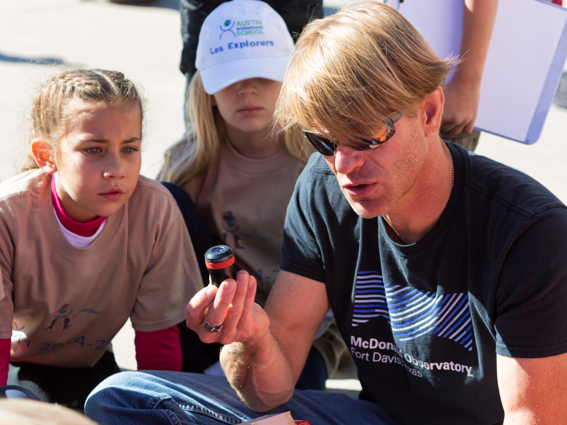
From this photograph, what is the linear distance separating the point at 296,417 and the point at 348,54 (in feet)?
3.33

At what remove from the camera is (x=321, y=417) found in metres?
1.98

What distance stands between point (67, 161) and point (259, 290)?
871 mm

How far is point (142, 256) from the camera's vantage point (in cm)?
228

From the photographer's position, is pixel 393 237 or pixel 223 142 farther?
pixel 223 142

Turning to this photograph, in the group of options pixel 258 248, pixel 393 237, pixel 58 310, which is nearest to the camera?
pixel 393 237

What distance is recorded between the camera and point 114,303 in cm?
230

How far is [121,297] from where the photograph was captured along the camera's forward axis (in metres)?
2.31

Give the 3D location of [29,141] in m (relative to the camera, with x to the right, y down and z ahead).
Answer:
(-0.88, -0.24, 2.38)

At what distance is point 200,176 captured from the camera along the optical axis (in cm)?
276

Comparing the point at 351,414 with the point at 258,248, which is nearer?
the point at 351,414

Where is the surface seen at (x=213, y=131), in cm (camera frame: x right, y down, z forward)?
(-28, -32, 277)

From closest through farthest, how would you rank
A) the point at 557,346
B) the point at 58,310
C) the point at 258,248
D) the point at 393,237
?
1. the point at 557,346
2. the point at 393,237
3. the point at 58,310
4. the point at 258,248

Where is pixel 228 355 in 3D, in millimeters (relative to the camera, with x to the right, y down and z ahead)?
(-151, 391, 1906)

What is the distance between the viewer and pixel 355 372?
2.79 metres

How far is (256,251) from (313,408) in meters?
0.80

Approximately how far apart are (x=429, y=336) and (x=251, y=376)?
0.48 meters

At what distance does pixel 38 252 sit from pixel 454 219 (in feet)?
4.18

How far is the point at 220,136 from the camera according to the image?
2.83 m

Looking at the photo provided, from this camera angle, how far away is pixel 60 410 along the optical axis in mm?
1055

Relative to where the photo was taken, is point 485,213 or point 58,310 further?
point 58,310

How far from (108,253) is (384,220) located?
92 centimetres

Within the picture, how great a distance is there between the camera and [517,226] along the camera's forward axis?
1.61 meters
